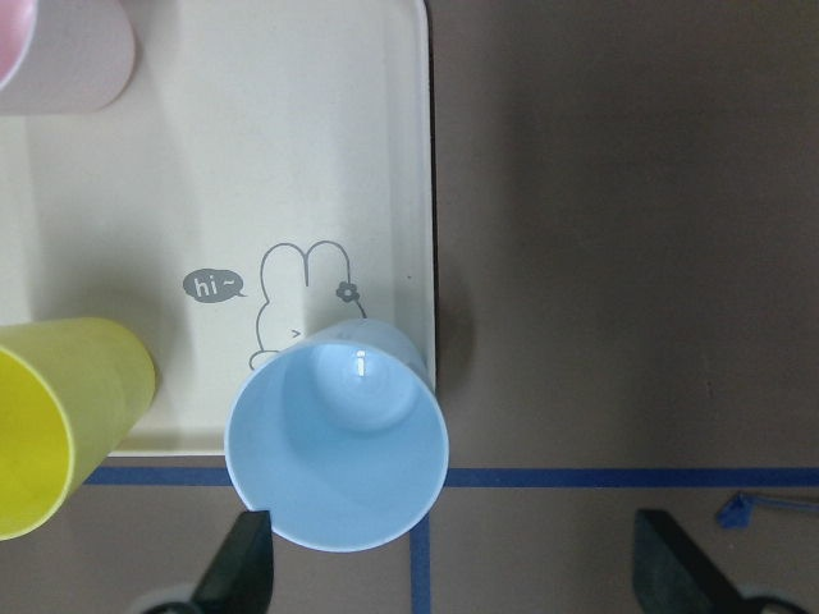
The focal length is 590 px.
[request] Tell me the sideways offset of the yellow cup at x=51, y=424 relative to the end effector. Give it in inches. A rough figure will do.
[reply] left 7 inches
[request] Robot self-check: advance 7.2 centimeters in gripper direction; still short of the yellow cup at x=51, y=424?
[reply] yes
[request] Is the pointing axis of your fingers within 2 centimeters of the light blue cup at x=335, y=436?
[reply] no
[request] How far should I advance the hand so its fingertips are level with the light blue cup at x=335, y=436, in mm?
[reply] about 104 millimeters
